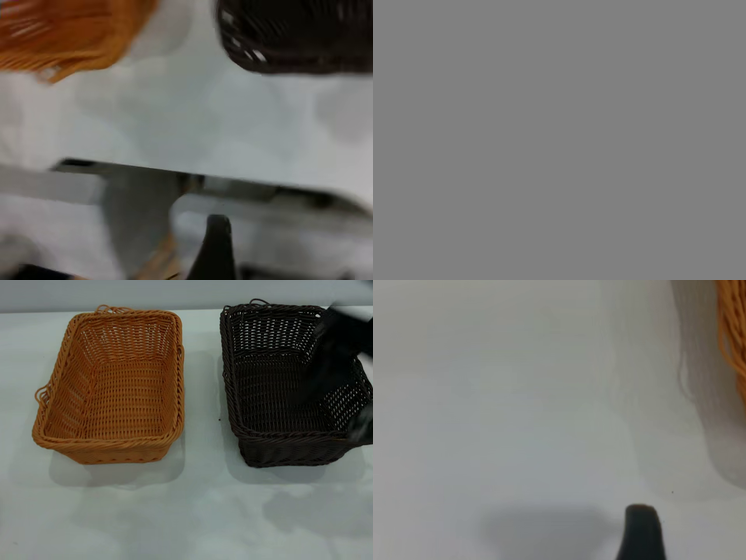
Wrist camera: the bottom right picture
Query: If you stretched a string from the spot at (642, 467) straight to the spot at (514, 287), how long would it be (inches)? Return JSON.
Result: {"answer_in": 7.8}
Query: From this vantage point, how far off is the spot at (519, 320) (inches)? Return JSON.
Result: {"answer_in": 18.1}
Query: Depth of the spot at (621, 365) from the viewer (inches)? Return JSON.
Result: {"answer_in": 17.6}
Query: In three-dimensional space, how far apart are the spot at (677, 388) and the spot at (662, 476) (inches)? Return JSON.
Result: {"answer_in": 3.1}
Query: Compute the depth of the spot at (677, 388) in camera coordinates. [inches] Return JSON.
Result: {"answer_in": 17.4}
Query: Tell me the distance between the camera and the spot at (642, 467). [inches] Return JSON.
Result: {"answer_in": 16.9}
